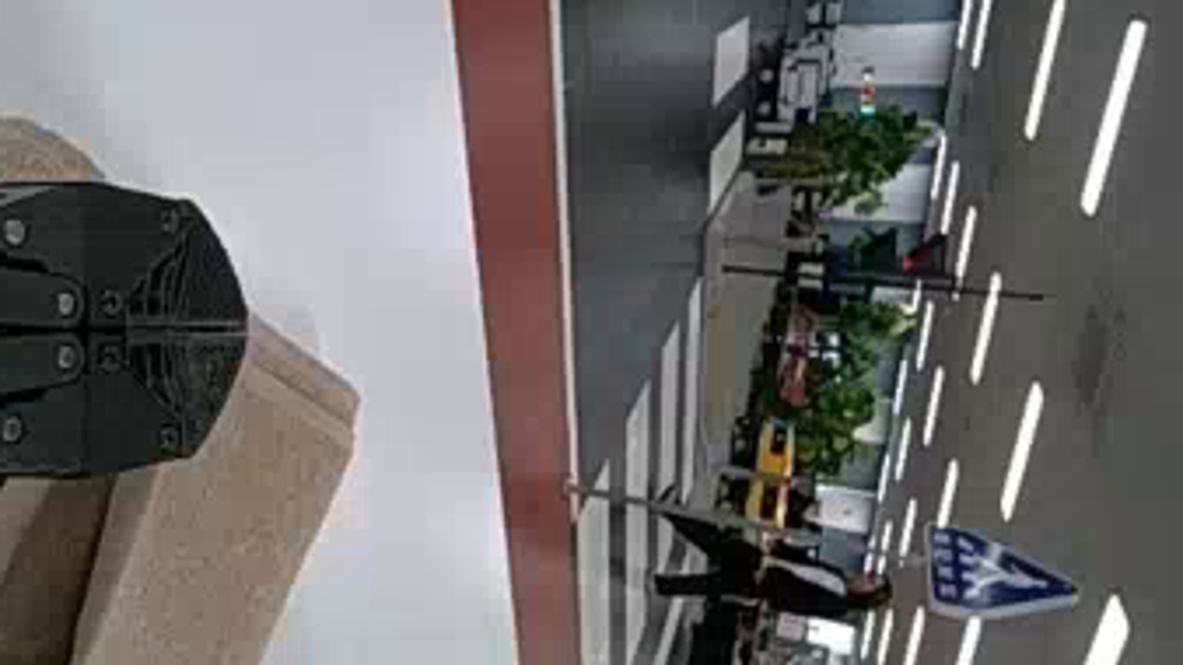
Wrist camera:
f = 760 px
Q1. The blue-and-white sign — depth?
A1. 2.80 m

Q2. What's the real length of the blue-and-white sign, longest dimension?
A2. 0.45 m

